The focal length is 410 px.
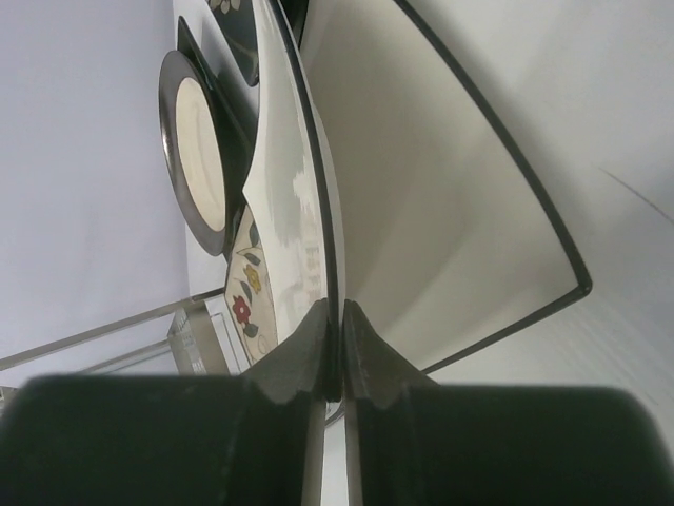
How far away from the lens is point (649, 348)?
0.15m

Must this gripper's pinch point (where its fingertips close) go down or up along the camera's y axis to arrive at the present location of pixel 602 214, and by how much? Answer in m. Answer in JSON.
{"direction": "up", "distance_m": 0.033}

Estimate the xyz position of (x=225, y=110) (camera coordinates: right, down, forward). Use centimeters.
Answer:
(-10.2, -13.4, 37.0)

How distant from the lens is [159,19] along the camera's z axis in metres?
0.54

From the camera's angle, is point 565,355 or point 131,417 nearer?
point 131,417

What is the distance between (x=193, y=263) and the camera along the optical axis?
820 mm

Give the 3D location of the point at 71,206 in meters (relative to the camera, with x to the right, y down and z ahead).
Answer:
(-0.443, -0.087, 0.674)

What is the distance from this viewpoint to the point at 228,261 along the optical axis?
0.49 metres

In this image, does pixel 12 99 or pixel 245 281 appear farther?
pixel 12 99

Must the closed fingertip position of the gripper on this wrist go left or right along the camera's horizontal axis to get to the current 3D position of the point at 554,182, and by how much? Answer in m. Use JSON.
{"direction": "right", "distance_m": 0.084}

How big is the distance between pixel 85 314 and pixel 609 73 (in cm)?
100.1

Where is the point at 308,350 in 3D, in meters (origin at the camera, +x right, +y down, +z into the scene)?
(-0.007, 0.021, 0.093)

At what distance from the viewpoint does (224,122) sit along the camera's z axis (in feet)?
1.21

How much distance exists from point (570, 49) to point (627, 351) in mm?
112

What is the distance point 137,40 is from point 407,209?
517 millimetres

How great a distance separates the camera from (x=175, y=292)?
3.192 ft

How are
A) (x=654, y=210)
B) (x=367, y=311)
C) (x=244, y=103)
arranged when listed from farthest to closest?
(x=244, y=103) → (x=367, y=311) → (x=654, y=210)

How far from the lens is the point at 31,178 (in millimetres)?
607

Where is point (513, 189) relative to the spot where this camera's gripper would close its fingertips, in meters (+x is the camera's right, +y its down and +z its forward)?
(0.072, -0.045, 0.015)

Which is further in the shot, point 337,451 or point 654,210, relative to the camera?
point 337,451

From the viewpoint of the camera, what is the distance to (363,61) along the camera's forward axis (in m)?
0.22

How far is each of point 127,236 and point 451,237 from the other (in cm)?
73.7

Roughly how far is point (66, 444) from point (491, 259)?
0.18 metres

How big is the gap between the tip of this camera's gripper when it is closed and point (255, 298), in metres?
0.34

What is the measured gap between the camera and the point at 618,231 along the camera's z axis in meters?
0.14

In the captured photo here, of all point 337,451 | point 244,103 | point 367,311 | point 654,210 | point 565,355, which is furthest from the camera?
point 337,451
